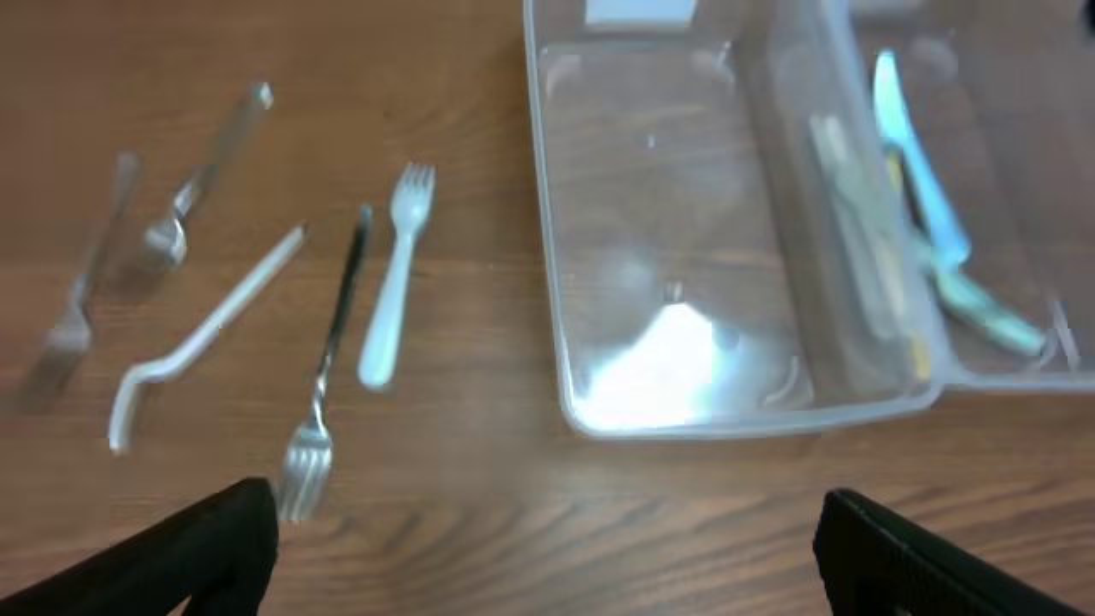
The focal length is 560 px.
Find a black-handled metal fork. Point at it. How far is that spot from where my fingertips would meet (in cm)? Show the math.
Where the fingertips would meet: pixel (543, 506), depth: about 9.5 cm
Black-handled metal fork: pixel (329, 368), depth: about 34.6 cm
Forward = object depth - fingertip depth = 34.6 - 9.5 = 25.1 cm
Right of the fingertips: about -13.6 cm
Down from the fingertips: about 0.3 cm
Straight-line distance = sqrt(forward^2 + right^2 + down^2) = sqrt(25.1^2 + (-13.6)^2 + 0.3^2) = 28.5 cm
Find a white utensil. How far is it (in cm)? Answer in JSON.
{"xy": [202, 334], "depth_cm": 34.7}
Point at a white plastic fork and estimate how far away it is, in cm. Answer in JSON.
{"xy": [392, 276], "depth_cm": 36.5}
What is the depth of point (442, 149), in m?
0.40
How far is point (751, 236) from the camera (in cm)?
38.9
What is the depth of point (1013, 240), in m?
0.40
